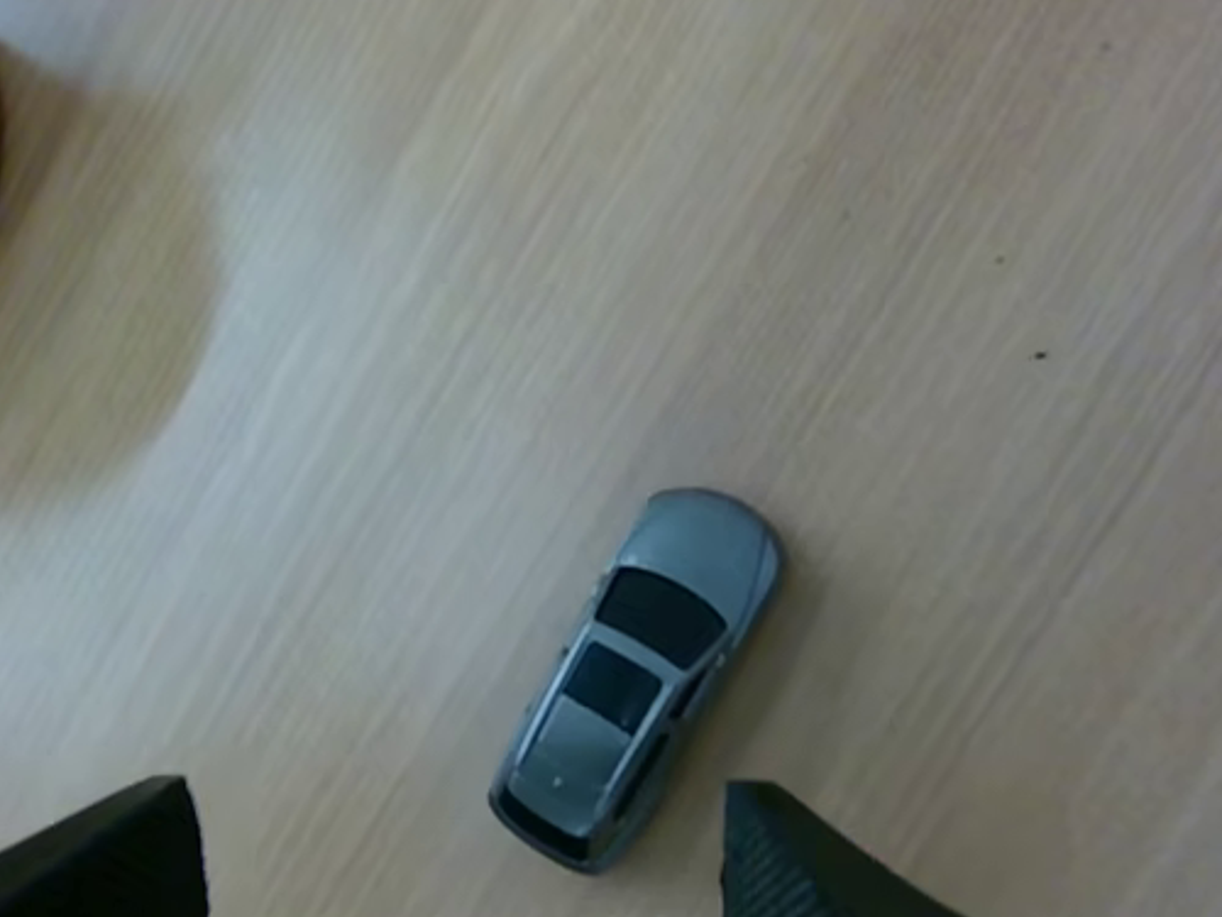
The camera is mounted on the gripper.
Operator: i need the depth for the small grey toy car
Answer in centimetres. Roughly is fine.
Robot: 15 cm.
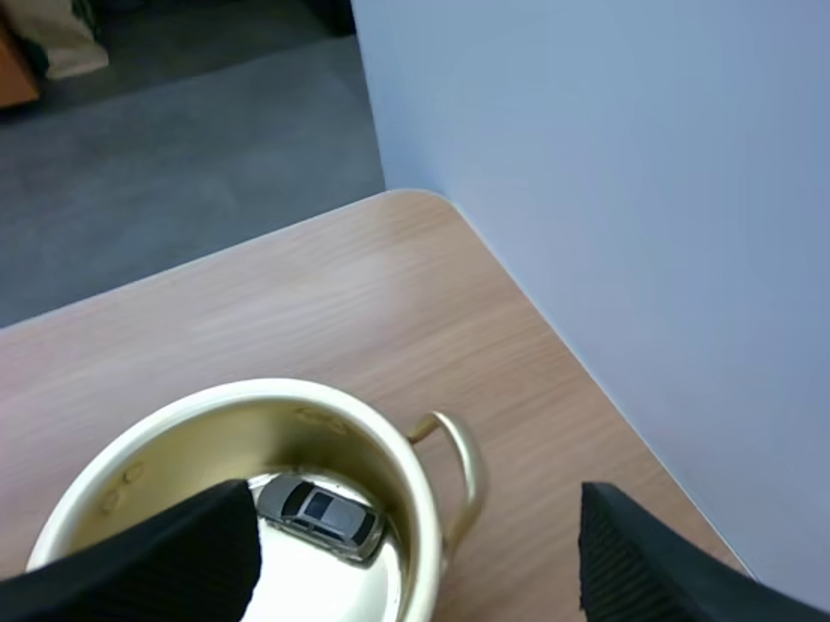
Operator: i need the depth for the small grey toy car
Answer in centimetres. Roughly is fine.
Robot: 30 cm.
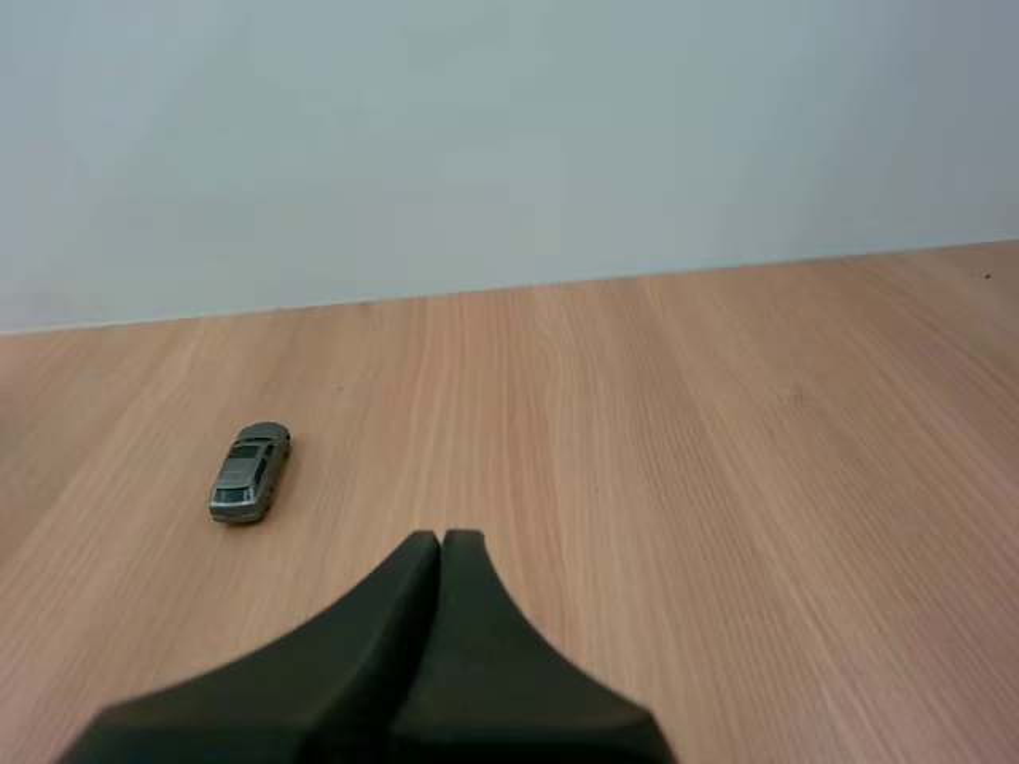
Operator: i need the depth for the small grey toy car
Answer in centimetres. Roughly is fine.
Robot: 29 cm.
